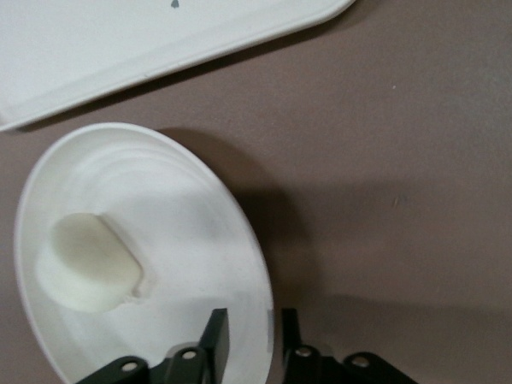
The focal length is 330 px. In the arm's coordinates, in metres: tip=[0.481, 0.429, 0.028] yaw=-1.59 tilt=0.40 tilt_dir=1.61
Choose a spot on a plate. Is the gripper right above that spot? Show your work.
Plate: pixel (122, 173)
Going straight down, the gripper lands at: (265, 315)
Gap right in the picture ~ -0.101 m
Gap up in the picture ~ 0.074 m
Picture right, in the arm's axes = (cos(yaw), sin(yaw)) = (cos(-1.59), sin(-1.59)) = (-0.019, -1.000)
Picture up, in the arm's axes = (-sin(yaw), cos(yaw)) = (1.000, -0.019)
Move = gap right * picture right + gap up * picture up = -0.101 * (-0.019, -1.000) + 0.074 * (1.000, -0.019) = (0.076, 0.100) m
Goal = tip + move = (0.481, 0.429) + (0.076, 0.100) = (0.557, 0.529) m
Distance to move = sqrt(0.076**2 + 0.100**2) = 0.126 m
Lined up (within 0.02 m)? 0.126 >= 0.02, so no
